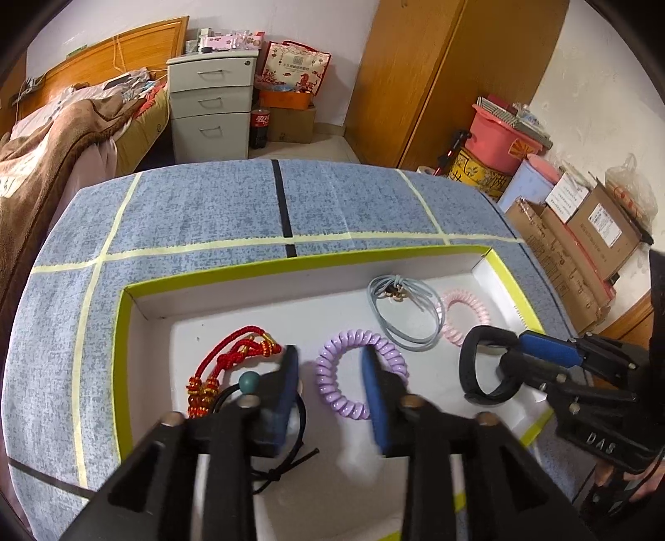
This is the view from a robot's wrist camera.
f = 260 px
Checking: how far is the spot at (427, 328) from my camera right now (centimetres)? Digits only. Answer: 16.8
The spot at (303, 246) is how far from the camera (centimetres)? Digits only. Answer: 18.9
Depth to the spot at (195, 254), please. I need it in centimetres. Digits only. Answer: 16.4
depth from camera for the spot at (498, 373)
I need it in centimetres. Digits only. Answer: 15.8
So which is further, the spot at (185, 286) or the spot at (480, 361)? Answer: spot at (480, 361)
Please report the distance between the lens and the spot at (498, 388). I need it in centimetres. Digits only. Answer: 14.7
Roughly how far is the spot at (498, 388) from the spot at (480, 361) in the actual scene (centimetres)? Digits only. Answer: 2.6
